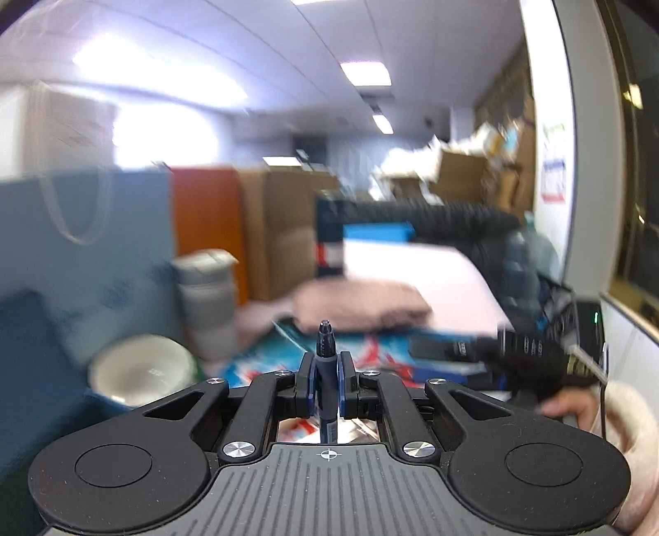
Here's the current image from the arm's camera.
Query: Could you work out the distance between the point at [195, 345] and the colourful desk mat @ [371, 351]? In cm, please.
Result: roughly 25.8 centimeters
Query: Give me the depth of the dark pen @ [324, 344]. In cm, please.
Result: The dark pen @ [324, 344] sits about 12.4 centimeters away.
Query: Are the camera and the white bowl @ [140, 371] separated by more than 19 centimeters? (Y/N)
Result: Y
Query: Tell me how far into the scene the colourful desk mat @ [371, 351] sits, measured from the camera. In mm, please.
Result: The colourful desk mat @ [371, 351] sits about 451 millimeters away.
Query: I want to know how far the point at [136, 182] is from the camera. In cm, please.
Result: Close to 29.2 centimeters.
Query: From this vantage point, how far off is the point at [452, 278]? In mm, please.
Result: It's roughly 806 millimeters from the lens.
